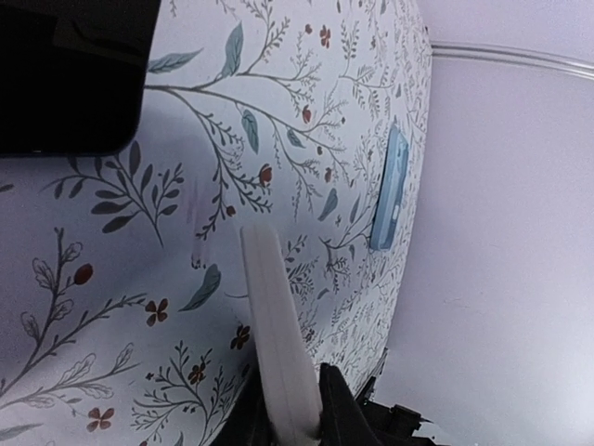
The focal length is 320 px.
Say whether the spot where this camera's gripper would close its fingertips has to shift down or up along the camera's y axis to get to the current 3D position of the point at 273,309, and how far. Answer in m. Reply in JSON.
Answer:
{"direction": "up", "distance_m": 0.029}

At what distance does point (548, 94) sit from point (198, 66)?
0.739 m

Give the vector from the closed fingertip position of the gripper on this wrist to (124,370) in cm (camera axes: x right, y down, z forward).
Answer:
(-6.9, 1.0, 1.2)

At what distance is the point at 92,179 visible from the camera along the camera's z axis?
86 millimetres

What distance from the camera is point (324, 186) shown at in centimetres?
23.0

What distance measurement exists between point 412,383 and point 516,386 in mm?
272

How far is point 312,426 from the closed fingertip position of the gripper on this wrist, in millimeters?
32

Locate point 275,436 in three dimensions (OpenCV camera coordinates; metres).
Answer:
(-0.004, 0.051, 0.062)

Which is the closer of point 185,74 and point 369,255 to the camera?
point 185,74

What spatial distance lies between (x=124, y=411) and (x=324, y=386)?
0.309 ft

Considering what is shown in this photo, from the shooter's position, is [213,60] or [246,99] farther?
[246,99]

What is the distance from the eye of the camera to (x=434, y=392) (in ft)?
2.193

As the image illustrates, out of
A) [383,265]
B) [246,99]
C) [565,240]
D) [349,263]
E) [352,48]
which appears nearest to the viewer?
[246,99]

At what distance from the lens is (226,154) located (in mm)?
138

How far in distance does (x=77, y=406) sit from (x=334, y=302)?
0.244 m

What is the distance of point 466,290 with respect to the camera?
0.623 metres

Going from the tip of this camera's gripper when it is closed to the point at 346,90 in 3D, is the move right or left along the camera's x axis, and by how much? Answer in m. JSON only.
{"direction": "right", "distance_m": 0.041}

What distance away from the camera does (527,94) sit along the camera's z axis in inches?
20.68

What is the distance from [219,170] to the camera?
0.136 metres

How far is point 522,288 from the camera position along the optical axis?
0.558 metres

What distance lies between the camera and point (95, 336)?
9.3 centimetres

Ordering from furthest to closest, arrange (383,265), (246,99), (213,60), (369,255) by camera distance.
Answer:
1. (383,265)
2. (369,255)
3. (246,99)
4. (213,60)

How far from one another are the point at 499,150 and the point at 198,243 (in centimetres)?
66.8

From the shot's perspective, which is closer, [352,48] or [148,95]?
[148,95]

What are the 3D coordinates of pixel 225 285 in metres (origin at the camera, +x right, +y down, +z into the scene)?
(-0.035, 0.034, 0.154)

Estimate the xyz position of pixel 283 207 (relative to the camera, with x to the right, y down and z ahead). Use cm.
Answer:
(-0.6, -0.7, 18.8)

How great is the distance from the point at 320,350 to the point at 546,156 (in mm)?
613
